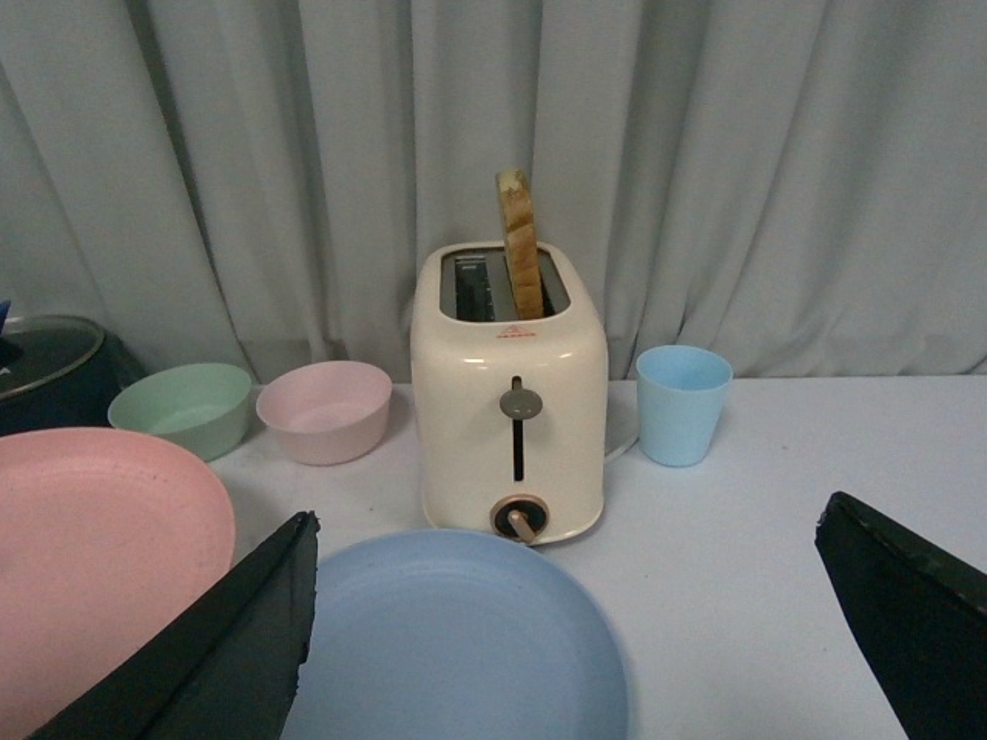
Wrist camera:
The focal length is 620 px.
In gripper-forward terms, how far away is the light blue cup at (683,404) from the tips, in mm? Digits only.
326
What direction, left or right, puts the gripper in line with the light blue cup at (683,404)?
right
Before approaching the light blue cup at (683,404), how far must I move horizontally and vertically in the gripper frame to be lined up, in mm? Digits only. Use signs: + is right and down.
[138, 187]
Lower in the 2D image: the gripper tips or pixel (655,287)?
the gripper tips
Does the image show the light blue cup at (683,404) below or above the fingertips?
above
